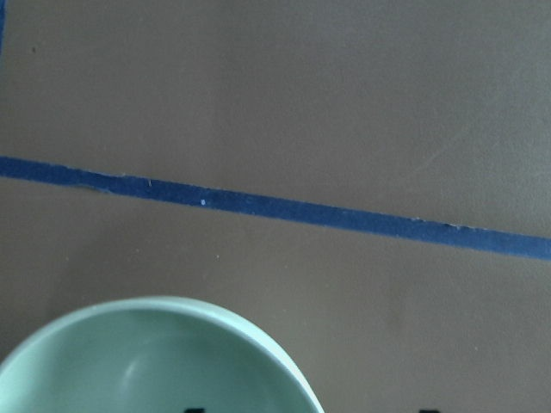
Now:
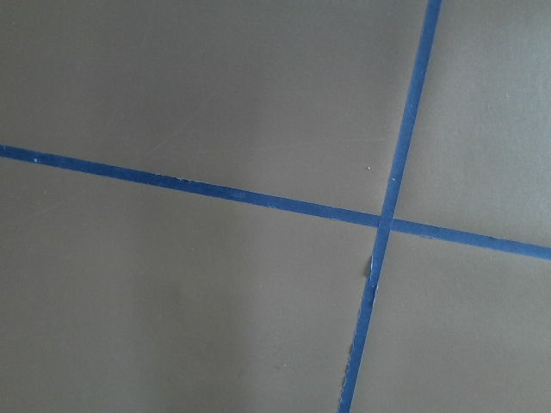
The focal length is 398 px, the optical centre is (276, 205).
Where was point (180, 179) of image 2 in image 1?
[456, 226]
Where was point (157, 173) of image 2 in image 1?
[414, 217]
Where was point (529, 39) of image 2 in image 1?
out of view
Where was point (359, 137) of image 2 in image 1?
out of view
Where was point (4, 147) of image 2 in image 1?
[150, 182]
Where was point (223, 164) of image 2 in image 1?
[532, 198]
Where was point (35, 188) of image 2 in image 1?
[202, 249]
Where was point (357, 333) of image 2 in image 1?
out of view
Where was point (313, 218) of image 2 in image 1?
out of view
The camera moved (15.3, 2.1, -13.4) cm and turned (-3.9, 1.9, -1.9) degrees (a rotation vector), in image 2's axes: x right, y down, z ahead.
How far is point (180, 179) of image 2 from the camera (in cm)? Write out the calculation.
In image 1: (456, 226)
Lens distortion: small
Corrected for the turn = (456, 226) rotated by (3.9, -1.9, 1.9) degrees = (440, 204)
Shift in x = 440 - 180 = 260 px
Pixels from centre = 440 - 276 = 164 px
Depth = (focal length * move right - pixels from centre * move ahead) / shift = (398 * 15.3 - 164 * (-13.4)) / 260 = (6089.4 - (-2197.6)) / 260 = 8287 / 260 = 31.9 cm
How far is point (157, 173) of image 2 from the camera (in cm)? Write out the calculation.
In image 1: (414, 217)
Lens distortion: small
Corrected for the turn = (414, 217) rotated by (3.9, -1.9, 1.9) degrees = (399, 194)
Shift in x = 399 - 157 = 242 px
Pixels from centre = 399 - 276 = 123 px
Depth = (focal length * move right - pixels from centre * move ahead) / shift = (398 * 15.3 - 123 * (-13.4)) / 242 = (6089.4 - (-1648.2)) / 242 = 7737.6 / 242 = 32.0 cm
